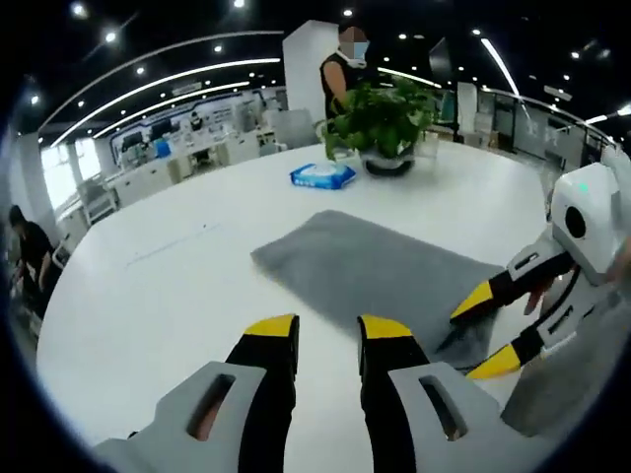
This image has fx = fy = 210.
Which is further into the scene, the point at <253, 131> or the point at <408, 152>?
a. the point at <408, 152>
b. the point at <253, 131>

b.

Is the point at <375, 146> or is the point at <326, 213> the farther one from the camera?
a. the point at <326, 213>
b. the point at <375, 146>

b.

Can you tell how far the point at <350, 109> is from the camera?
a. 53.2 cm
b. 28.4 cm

a.

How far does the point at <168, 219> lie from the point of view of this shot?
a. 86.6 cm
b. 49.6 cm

b.

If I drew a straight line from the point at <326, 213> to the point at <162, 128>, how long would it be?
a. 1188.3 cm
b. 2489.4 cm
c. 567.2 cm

c.

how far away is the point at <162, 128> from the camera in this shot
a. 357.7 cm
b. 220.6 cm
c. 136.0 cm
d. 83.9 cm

a.

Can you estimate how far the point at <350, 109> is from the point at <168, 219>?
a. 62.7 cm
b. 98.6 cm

a.

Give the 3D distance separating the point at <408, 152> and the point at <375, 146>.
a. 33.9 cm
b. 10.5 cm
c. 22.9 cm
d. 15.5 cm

b.

